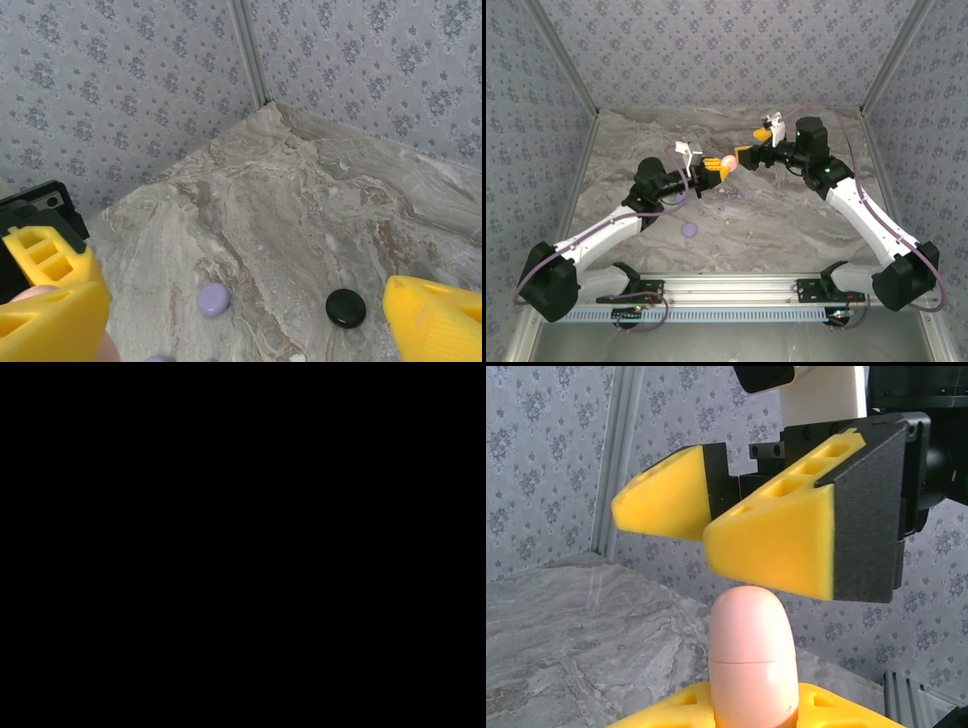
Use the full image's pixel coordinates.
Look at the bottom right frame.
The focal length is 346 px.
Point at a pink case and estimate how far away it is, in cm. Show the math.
Location: (753, 674)
Opposite edges: (710, 684), (798, 680)
Apparent size = √((798 − 710)² + (684 − 680)²) = 88 px
Real size ≈ 1.9 cm
Distance = focal length × real size / apparent size = 346 × 1.9 / 88 = 7.5 cm
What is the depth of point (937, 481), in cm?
21.2
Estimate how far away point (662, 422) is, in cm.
73.2
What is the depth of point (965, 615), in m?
0.656
